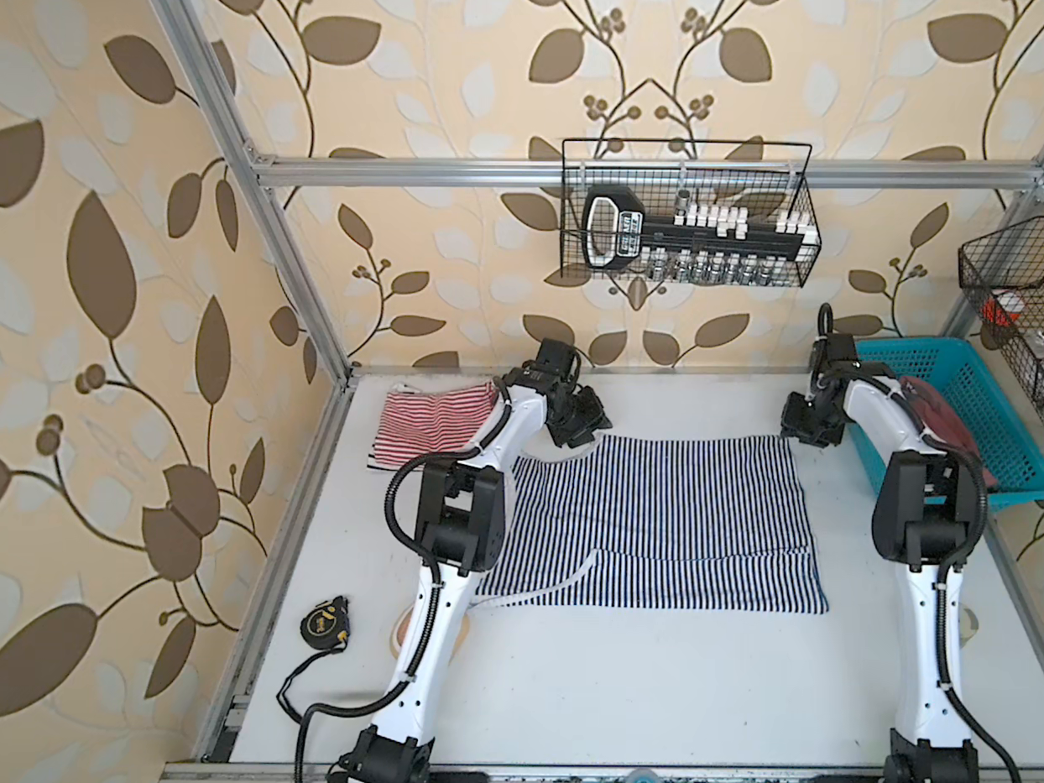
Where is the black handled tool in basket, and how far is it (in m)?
(618, 233), 0.857 m
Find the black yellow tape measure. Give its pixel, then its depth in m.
(326, 627), 0.873 m
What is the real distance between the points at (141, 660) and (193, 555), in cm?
14.7
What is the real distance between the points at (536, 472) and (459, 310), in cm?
34.4
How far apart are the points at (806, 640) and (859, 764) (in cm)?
16.4
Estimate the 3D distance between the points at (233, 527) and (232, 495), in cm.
4.8
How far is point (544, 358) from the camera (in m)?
0.944
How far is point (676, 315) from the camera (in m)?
1.164
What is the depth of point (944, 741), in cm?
65.9
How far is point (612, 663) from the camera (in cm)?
90.9
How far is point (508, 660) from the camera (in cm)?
88.2
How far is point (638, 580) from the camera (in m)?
0.947
